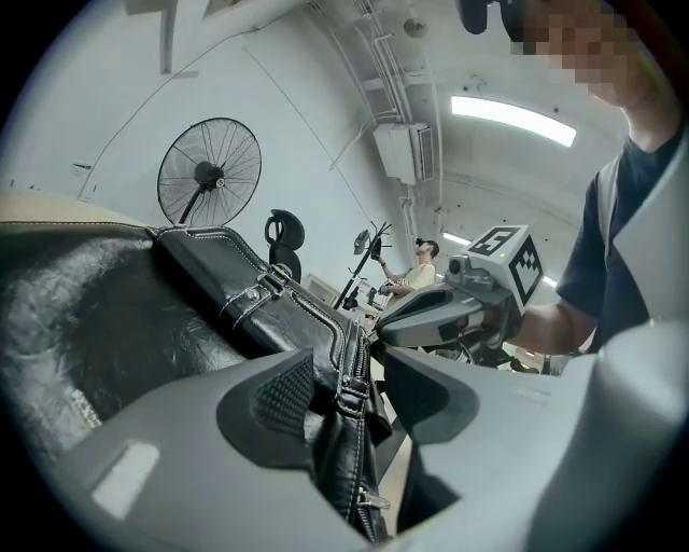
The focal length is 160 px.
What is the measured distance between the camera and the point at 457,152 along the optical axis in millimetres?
1825

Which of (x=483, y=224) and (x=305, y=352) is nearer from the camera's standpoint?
(x=305, y=352)

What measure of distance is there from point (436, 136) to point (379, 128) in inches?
32.18

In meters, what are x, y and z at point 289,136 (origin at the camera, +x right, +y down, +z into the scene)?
(-0.574, -1.360, 1.301)

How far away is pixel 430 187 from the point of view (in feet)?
8.742

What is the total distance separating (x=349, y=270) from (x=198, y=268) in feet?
9.697

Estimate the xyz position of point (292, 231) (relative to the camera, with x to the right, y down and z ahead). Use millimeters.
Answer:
(-233, -174, 670)

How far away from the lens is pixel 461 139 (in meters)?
1.596

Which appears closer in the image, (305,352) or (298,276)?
(305,352)

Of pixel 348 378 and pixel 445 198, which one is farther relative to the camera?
pixel 445 198

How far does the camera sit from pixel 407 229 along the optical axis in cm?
383.1

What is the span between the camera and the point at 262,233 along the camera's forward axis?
1557 millimetres

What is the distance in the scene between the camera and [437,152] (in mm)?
1911

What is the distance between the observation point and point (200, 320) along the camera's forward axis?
0.274 feet

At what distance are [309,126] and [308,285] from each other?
206.2 cm

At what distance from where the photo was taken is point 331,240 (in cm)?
242.3

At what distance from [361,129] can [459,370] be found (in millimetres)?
2757
